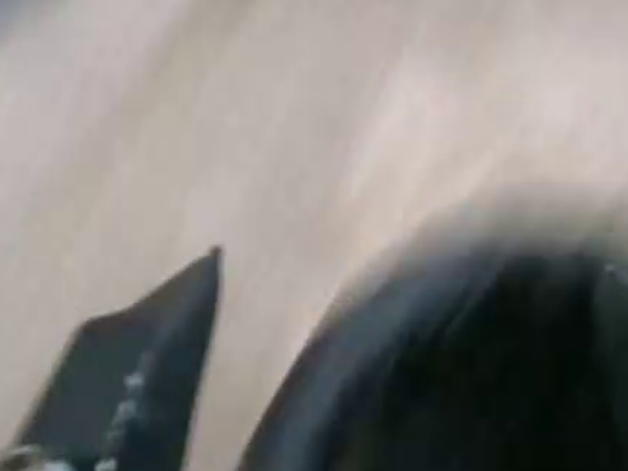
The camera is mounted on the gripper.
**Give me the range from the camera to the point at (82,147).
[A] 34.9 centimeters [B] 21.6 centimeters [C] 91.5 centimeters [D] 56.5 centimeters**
D

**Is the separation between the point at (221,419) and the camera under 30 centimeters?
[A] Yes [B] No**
B

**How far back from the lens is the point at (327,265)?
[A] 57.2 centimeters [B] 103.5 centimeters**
A

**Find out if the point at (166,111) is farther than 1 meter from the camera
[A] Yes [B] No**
B

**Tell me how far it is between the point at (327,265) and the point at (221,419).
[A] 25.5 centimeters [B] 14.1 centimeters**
B

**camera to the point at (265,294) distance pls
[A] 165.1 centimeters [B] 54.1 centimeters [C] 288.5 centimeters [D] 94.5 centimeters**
B

